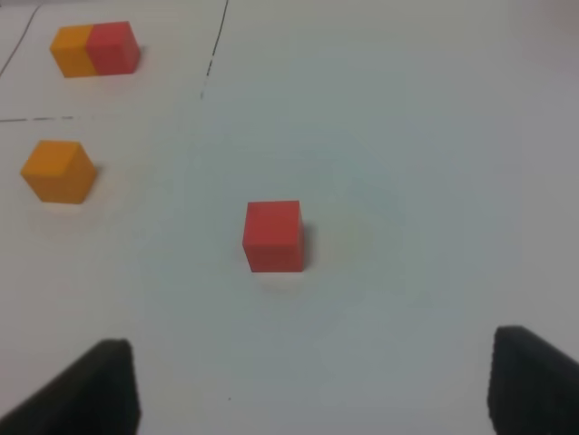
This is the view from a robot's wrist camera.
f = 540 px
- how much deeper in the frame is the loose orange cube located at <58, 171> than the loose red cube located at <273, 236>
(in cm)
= 7.3
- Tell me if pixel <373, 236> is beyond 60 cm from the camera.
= No.
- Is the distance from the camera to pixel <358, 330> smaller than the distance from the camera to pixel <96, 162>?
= Yes.
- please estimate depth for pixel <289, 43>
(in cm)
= 61.6
